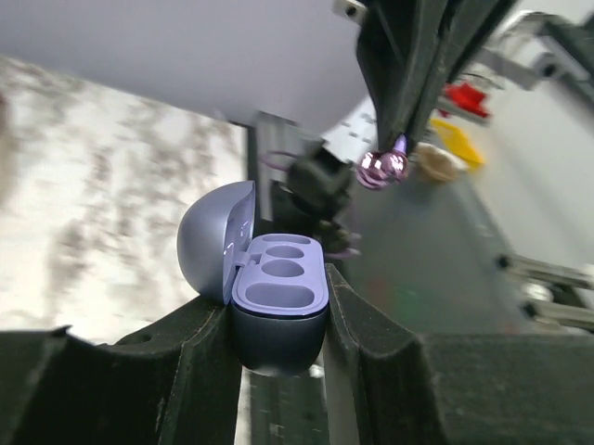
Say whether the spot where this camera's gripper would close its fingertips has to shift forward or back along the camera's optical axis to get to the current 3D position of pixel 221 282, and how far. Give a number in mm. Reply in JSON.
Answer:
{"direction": "back", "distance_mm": 59}

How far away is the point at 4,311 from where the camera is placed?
33.7 cm

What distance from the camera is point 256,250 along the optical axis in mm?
124

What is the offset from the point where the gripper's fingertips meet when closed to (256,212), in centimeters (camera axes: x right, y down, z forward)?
(-6.0, -4.0, 41.2)

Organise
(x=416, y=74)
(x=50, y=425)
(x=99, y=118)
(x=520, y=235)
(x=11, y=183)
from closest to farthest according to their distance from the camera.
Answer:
(x=50, y=425) < (x=416, y=74) < (x=11, y=183) < (x=99, y=118) < (x=520, y=235)

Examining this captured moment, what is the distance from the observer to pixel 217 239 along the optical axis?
90 millimetres

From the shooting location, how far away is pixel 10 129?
1.552ft

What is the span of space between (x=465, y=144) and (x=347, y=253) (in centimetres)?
269.5

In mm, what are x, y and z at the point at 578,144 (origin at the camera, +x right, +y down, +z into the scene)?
(1597, -474, 2056)

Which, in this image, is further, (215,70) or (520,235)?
(520,235)

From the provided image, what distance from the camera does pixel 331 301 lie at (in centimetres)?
9.8

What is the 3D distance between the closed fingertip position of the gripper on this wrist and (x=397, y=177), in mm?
61

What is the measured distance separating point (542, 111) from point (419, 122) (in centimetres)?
270.7

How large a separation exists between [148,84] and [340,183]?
0.439m

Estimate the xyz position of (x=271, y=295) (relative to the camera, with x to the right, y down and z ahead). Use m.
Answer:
(-0.008, 0.020, 0.104)

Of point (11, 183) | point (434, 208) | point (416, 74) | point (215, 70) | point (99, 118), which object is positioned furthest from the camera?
point (434, 208)

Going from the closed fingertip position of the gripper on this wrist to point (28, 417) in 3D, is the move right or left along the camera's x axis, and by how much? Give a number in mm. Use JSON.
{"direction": "left", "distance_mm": 17}

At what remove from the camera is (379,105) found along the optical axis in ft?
0.560

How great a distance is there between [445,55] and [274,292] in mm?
120

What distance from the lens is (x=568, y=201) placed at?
2.046 m

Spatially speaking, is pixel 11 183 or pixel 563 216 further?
pixel 563 216

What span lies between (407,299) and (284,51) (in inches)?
18.98

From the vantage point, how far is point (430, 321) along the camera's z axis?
1.837 feet

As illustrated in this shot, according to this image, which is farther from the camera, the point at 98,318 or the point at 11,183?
the point at 11,183

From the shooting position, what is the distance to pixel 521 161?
238.9cm

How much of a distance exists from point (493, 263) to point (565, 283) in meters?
0.189

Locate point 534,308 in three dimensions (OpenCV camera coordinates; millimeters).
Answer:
(438, 152, 671)
